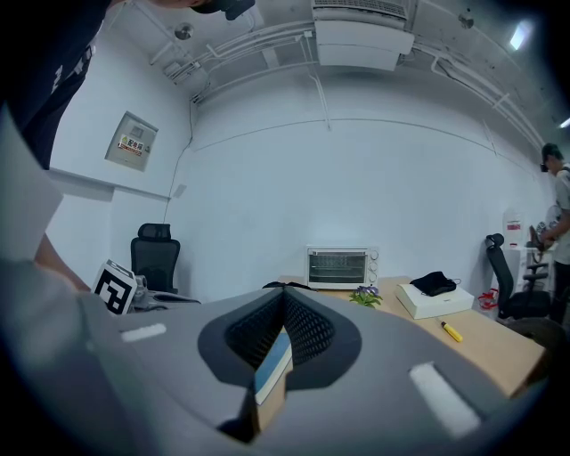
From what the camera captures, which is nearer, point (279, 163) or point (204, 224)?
point (279, 163)

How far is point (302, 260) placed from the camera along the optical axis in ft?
3.27

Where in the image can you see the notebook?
(271, 363)

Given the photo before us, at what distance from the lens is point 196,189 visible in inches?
52.06

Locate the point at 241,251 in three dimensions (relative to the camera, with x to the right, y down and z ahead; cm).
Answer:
(-38.1, 24.3, 112.3)

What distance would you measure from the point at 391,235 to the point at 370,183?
0.43 m

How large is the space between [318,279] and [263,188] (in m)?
0.82

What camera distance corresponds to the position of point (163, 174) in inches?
45.61

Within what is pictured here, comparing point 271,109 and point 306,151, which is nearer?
point 306,151

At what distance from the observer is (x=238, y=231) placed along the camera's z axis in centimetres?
114.5

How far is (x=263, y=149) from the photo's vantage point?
1153 millimetres

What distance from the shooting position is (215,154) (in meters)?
1.30

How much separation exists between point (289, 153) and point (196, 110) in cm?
172.5

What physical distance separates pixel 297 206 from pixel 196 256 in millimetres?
1165

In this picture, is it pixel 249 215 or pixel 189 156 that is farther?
pixel 189 156

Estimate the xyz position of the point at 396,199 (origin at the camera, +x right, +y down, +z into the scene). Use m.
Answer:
(0.849, -0.181, 0.853)

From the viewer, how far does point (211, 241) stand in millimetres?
1212

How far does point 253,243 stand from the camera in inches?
43.37
